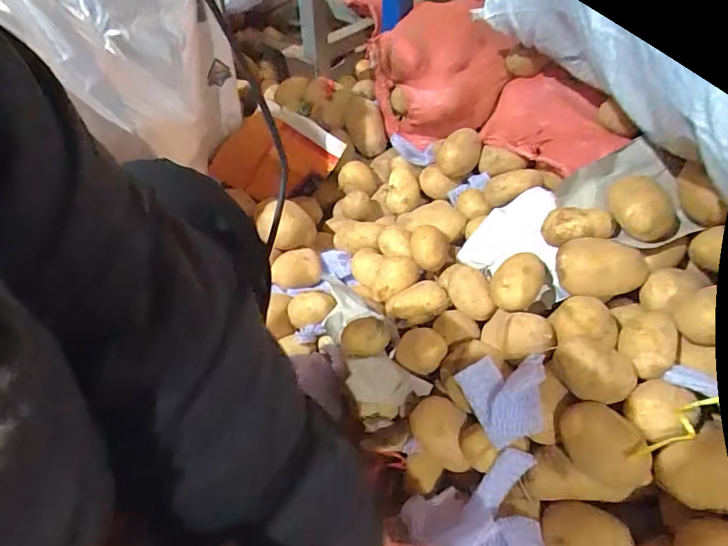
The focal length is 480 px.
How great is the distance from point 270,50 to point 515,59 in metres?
0.576

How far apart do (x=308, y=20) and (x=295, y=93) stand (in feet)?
0.791

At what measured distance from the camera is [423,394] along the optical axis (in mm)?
629

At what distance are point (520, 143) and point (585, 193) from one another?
0.557 ft

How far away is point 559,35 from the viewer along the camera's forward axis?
77.0cm

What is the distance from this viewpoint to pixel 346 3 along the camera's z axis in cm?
122.1

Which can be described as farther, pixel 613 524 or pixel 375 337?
pixel 375 337

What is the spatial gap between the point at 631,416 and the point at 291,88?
869 millimetres

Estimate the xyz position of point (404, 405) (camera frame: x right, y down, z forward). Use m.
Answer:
(0.057, 0.184, 0.663)

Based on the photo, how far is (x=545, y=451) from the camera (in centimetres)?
55.1

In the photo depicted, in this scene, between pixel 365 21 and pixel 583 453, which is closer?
pixel 583 453

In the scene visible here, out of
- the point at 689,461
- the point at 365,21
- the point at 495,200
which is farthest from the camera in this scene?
the point at 365,21

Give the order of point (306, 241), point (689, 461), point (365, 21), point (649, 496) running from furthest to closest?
point (365, 21)
point (306, 241)
point (649, 496)
point (689, 461)

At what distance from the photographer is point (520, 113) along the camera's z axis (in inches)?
34.29

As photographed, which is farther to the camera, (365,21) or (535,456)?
(365,21)

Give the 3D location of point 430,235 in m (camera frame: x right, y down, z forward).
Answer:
(0.103, -0.058, 0.745)

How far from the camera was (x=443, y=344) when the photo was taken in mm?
627

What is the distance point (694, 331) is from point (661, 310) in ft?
0.143

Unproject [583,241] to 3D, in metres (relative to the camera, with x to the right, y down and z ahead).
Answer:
(0.271, -0.038, 0.589)

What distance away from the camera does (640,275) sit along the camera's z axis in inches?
22.56

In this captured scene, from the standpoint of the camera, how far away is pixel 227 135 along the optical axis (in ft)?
2.897

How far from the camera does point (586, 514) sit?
53.5cm

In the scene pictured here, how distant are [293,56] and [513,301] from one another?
814mm
